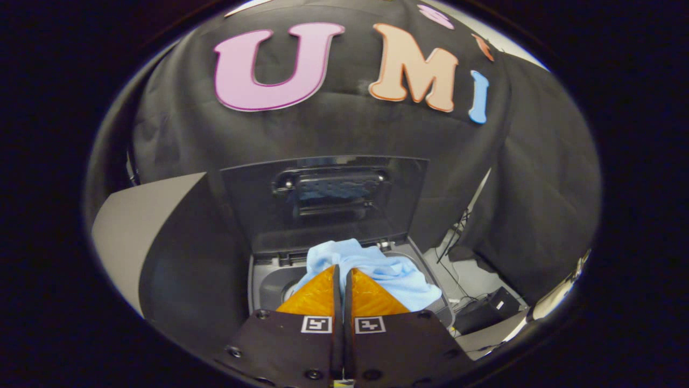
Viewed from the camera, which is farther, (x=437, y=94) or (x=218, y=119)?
(x=437, y=94)

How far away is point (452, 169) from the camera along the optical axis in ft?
1.776

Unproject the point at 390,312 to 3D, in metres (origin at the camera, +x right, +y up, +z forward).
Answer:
(0.022, -0.067, 0.074)

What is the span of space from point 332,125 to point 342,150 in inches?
2.86

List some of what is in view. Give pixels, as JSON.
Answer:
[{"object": "light blue cloth", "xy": [377, 270]}, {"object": "washing machine", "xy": [267, 286]}]

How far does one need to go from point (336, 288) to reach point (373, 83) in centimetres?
44.1

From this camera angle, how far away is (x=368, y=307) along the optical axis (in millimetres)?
80

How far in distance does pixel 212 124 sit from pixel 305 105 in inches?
9.06

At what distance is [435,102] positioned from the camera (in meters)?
0.383

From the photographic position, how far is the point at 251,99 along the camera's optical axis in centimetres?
27.7

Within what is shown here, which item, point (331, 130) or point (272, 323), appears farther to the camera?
point (331, 130)

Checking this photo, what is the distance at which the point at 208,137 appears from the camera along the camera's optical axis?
11.54 inches

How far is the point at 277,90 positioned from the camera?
0.284m

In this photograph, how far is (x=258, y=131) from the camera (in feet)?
1.078

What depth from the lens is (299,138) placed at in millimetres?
366

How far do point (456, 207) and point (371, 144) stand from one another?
1.698 ft

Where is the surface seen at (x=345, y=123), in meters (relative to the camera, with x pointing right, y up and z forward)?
(-0.009, 0.205, 0.373)

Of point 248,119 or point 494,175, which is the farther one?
point 494,175
